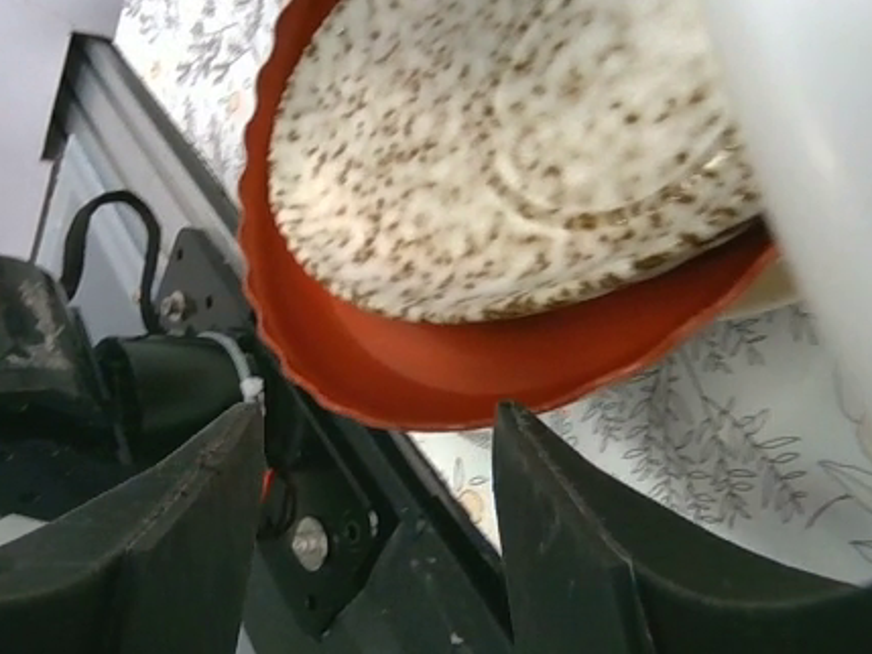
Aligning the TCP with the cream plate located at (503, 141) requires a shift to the right.
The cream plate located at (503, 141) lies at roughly 18.3 centimetres from the camera.
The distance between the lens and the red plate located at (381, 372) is 20.1 centimetres.
